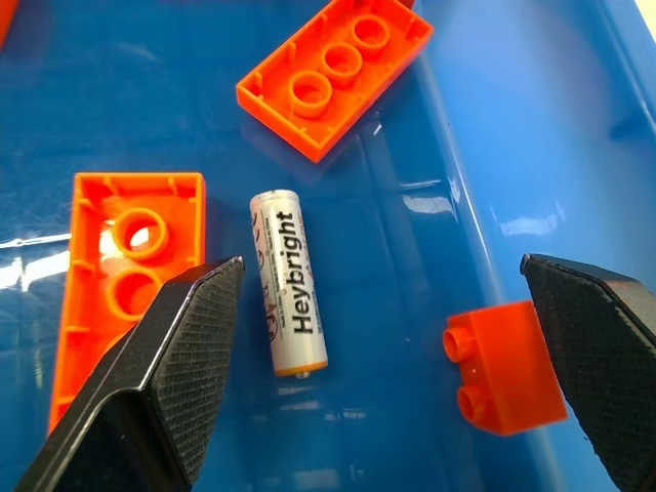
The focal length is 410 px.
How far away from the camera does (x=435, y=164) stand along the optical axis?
13.5 centimetres

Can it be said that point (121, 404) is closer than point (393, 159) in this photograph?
Yes

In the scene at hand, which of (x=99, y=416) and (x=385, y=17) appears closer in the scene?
(x=99, y=416)

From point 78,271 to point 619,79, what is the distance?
18.7cm

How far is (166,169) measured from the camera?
0.391 feet

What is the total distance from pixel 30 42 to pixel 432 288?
14.6 centimetres

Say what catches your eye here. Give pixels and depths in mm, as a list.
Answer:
- batteries (288, 282): 106 mm

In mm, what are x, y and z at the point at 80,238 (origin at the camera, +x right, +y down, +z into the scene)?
(-60, -2, 99)

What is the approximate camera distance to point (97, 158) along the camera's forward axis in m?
0.117

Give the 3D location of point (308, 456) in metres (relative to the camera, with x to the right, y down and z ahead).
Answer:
(-0.004, 0.054, 0.103)

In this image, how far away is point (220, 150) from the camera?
12.3 cm

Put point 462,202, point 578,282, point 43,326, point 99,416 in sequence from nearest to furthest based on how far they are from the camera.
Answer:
point 99,416 → point 578,282 → point 43,326 → point 462,202

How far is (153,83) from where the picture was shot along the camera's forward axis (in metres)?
0.127

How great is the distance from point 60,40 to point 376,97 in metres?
0.103

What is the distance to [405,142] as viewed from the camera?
135 mm

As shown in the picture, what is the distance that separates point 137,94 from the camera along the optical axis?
0.126 metres

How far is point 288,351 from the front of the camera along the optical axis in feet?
0.333

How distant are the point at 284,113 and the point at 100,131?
2.17 inches
